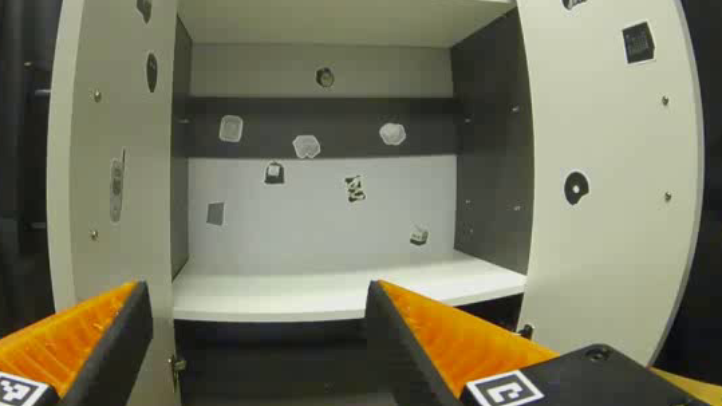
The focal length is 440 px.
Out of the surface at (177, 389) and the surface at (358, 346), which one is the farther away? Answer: the surface at (358, 346)
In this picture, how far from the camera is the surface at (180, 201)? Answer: approx. 58.9 centimetres
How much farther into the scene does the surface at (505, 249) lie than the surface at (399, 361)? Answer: approx. 49.7 centimetres
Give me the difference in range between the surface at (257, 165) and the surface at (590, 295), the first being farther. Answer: approx. 26.7 centimetres
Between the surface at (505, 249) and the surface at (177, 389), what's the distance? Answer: approx. 48.5 centimetres
